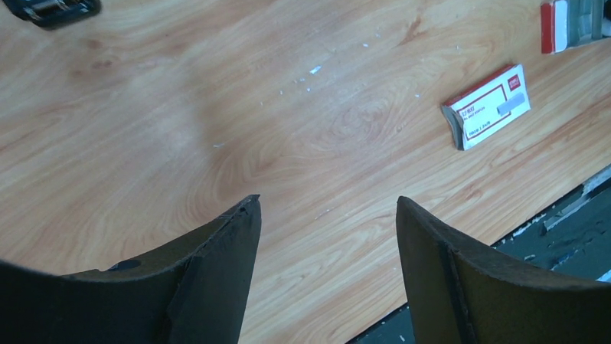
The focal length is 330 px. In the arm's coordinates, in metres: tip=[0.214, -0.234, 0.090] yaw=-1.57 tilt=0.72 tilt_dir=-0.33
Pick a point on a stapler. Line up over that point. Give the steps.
Stapler: at (53, 1)
Spot straight below the gripper: (294, 162)
Gap right in the picture ≈ -0.114 m
Gap up in the picture ≈ 0.086 m
Picture right, in the arm's axes = (cos(yaw), sin(yaw)) = (cos(-1.57), sin(-1.57)) = (0.001, -1.000)
Picture up, in the arm's axes = (-sin(yaw), cos(yaw)) = (1.000, 0.001)
Move = gap right · picture right + gap up · picture up = -0.114 · (0.001, -1.000) + 0.086 · (1.000, 0.001) = (0.086, 0.114) m
New position = tip + move = (0.214, -0.234) + (0.086, 0.114) = (0.300, -0.120) m
Distance to move = √(0.086² + 0.114²) = 0.143 m
Lined up before the move (within 0.02 m)? 0.143 ≥ 0.02, so no
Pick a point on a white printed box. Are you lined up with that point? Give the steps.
White printed box: at (478, 112)
Spot straight below the gripper: (294, 162)
Gap right in the picture ≈ 0.139 m
Gap up in the picture ≈ 0.035 m
Picture right, in the arm's axes = (cos(yaw), sin(yaw)) = (cos(-1.57), sin(-1.57)) = (0.001, -1.000)
Picture up, in the arm's axes = (-sin(yaw), cos(yaw)) = (1.000, 0.001)
Move = gap right · picture right + gap up · picture up = 0.139 · (0.001, -1.000) + 0.035 · (1.000, 0.001) = (0.035, -0.139) m
New position = tip + move = (0.214, -0.234) + (0.035, -0.139) = (0.249, -0.373) m
Distance to move = √(0.035² + (-0.139)²) = 0.143 m
Lined up (within 0.02 m)? 0.143 ≥ 0.02, so no
